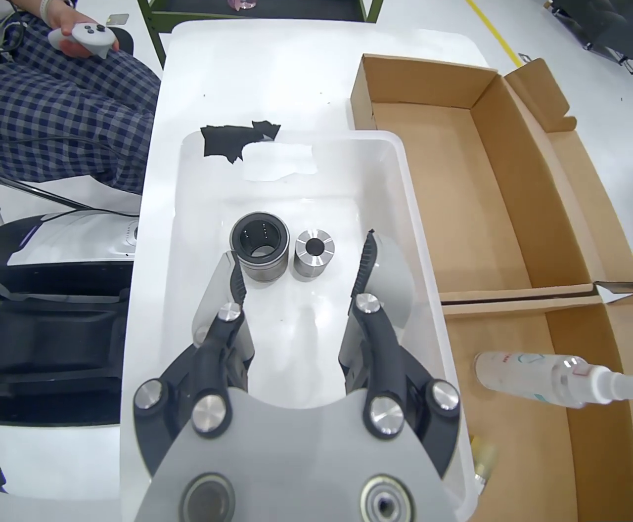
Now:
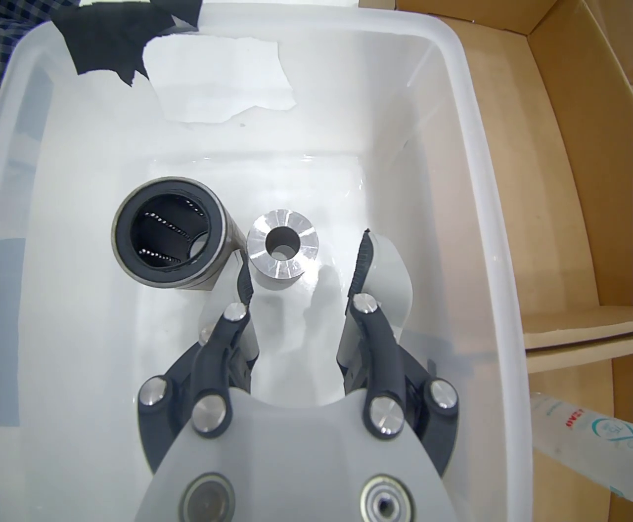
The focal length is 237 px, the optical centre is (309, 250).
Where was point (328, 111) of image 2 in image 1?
[336, 174]
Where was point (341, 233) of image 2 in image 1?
[346, 246]
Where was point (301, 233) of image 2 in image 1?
[325, 241]
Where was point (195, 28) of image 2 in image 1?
[272, 140]
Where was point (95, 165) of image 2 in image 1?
[200, 205]
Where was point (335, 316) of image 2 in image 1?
[344, 298]
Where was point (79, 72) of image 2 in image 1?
[205, 155]
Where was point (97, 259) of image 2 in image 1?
[198, 260]
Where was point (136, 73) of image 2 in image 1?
[237, 158]
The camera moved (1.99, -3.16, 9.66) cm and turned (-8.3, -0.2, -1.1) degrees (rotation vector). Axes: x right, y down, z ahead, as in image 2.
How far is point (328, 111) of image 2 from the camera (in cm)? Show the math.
Same point in image 1: (336, 174)
Lens distortion: small
Corrected for the turn = (336, 174) rotated by (8.3, 0.2, 1.1) degrees = (340, 135)
Shift in y = 135 − 111 = 24 px
Pixels from centre = 135 − 250 = -115 px
Depth = (focal length × move down − pixels from centre × move ahead) / shift = (237 × (-3.16) − (-115) × 9.66) / 24 = (-748.92 − (-1110.9)) / 24 = 361.98 / 24 = 15.1 cm
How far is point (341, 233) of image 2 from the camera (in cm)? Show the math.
Same point in image 1: (346, 246)
Lens distortion: small
Corrected for the turn = (346, 246) rotated by (8.3, 0.2, 1.1) degrees = (348, 212)
Shift in y = 212 − 233 = -21 px
Pixels from centre = 212 − 250 = -38 px
Depth = (focal length × move down − pixels from centre × move ahead) / shift = (237 × (-3.16) − (-38) × 9.66) / (-21) = (-748.92 − (-367.08)) / (-21) = -381.84 / (-21) = 18.2 cm
